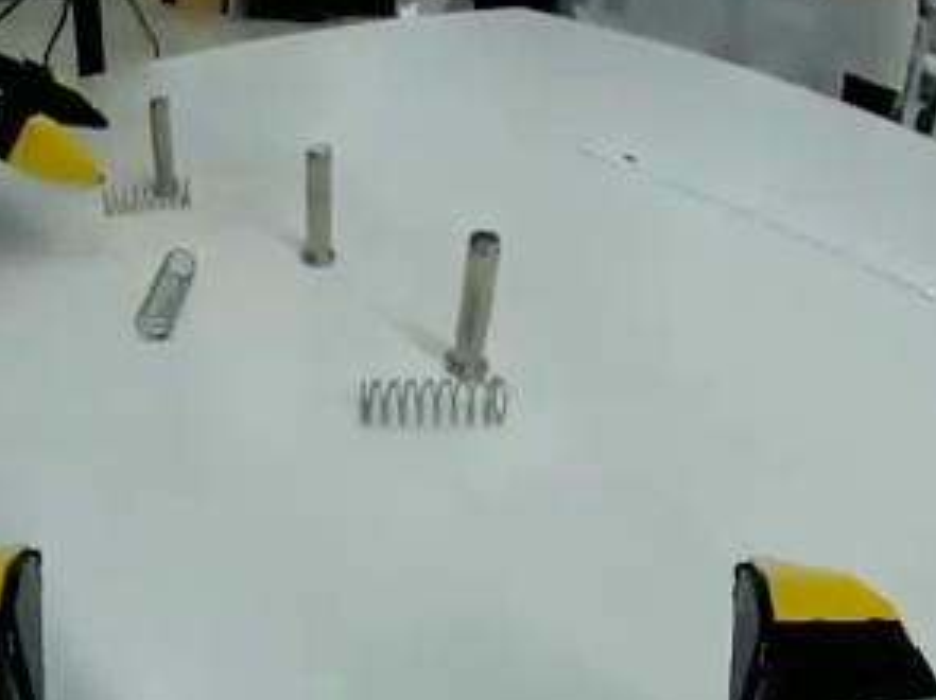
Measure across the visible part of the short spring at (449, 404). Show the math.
True size ≈ 5.4 cm
Edges: (361, 404), (507, 404)
Apparent size = 507 - 361 = 146 px
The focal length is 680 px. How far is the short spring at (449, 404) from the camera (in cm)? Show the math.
Distance from the camera = focal length · true size / apparent size = 680 · 5.4 / 146 = 25.2 cm
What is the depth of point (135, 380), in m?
0.25
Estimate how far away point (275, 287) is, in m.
0.31
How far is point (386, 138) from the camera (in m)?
0.49
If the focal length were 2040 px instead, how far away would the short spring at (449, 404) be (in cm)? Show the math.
Distance from the camera = focal length · true size / apparent size = 2040 · 5.4 / 146 = 75.5 cm
